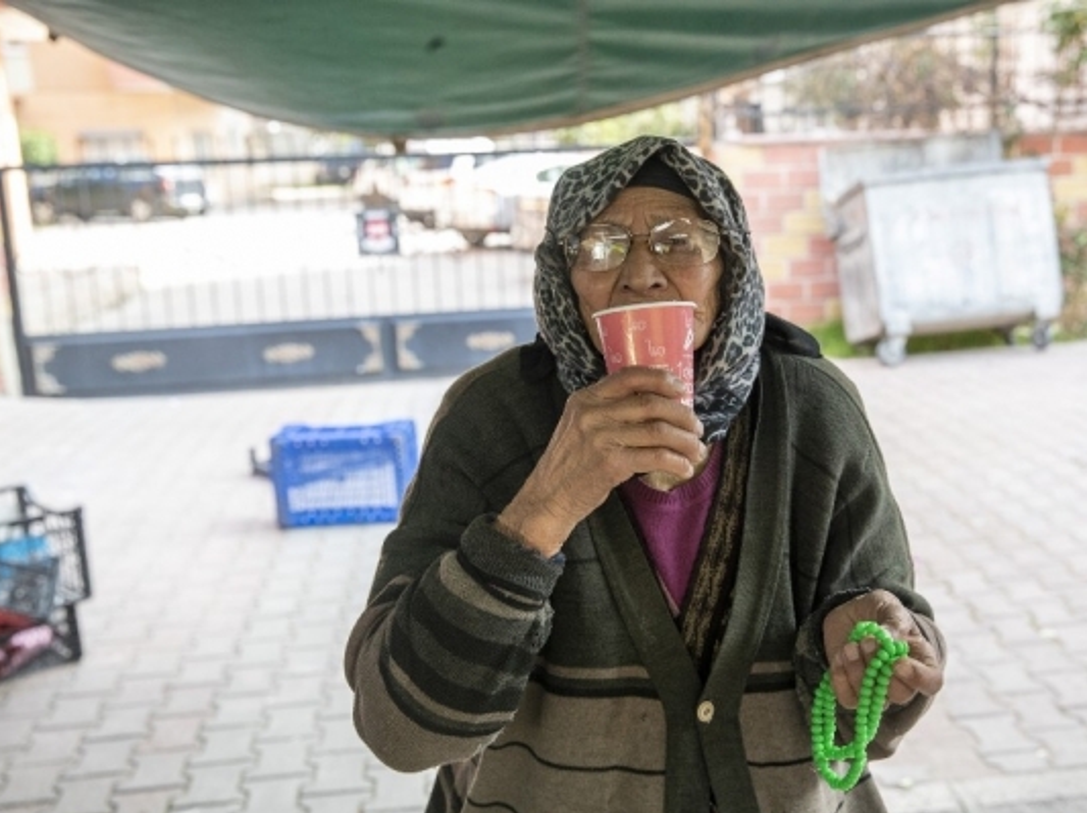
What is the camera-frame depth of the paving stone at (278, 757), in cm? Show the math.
Edges: (248, 774), (309, 768)
Actual size across the line of sight: about 19.4 cm
Size in pixels = sqrt((309 - 248)^2 + (774 - 768)^2) = 61 px
Focal length: about 1270 px
Distance = focal length * actual size / size in pixels = 1270 * 19.4 / 61 = 403.9 cm
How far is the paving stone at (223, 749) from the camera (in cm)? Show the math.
Edges: (192, 760), (253, 753)
Actual size across the line of sight: about 19.8 cm
Size in pixels = sqrt((253 - 192)^2 + (760 - 753)^2) = 61 px
Distance = focal length * actual size / size in pixels = 1270 * 19.8 / 61 = 412.2 cm
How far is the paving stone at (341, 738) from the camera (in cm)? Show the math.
Edges: (318, 746), (367, 746)
Actual size across the line of sight: about 15.9 cm
Size in pixels = 367 - 318 = 49 px
Distance = focal length * actual size / size in pixels = 1270 * 15.9 / 49 = 412.1 cm
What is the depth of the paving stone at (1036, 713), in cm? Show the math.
Edges: (1007, 716), (1076, 716)
Actual size across the line of sight: about 22.3 cm
Size in pixels = 1076 - 1007 = 69 px
Distance = focal length * actual size / size in pixels = 1270 * 22.3 / 69 = 410.4 cm
